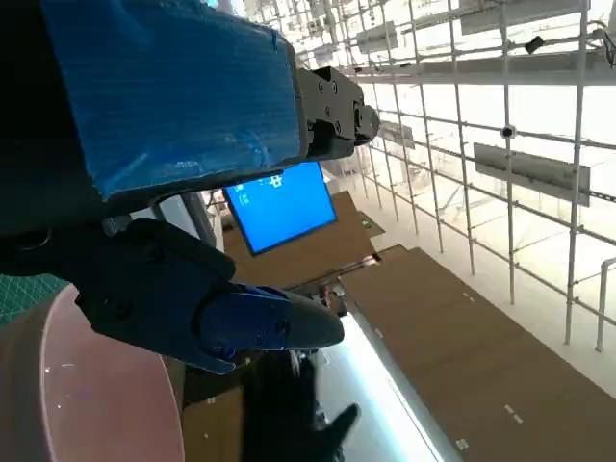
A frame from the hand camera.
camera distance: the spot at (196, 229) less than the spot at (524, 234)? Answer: Yes
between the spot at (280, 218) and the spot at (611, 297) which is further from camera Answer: The more distant is the spot at (611, 297).
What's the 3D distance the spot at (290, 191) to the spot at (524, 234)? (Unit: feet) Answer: roughly 9.3 feet
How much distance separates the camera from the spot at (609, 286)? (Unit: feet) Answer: 8.9 feet, roughly.
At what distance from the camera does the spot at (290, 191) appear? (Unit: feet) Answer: I'd say 4.4 feet.
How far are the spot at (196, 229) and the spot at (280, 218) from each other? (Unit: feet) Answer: I'd say 1.0 feet.
